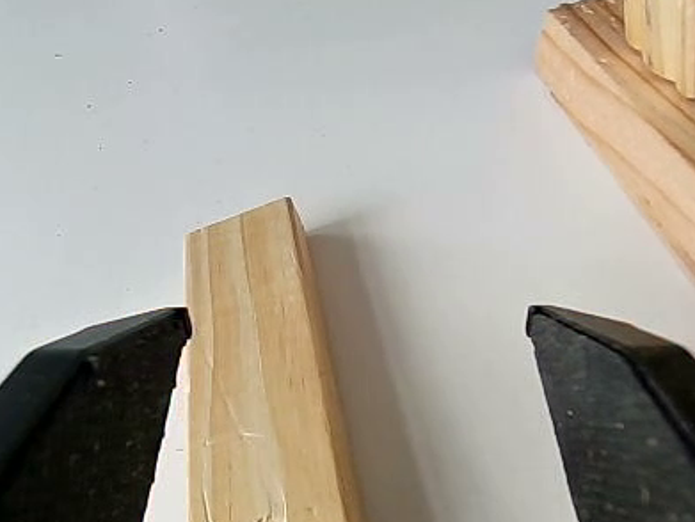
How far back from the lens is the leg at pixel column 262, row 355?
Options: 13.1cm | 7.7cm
13.1cm
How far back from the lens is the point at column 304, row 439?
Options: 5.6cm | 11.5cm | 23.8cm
11.5cm
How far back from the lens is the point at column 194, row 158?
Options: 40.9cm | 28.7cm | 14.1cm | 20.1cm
20.1cm
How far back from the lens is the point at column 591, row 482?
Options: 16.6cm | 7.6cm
7.6cm
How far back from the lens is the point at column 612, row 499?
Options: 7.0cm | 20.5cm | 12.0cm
7.0cm
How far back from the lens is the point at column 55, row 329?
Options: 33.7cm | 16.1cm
16.1cm
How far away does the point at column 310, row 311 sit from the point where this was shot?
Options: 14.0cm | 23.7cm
14.0cm
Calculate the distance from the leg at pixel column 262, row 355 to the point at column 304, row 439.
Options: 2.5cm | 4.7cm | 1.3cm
2.5cm
